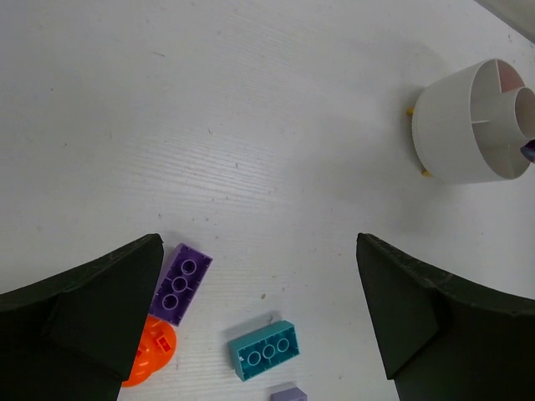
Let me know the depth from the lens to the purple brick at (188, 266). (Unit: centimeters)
28.5
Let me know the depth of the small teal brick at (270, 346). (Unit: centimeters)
31.6
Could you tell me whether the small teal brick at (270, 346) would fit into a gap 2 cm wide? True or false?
False.
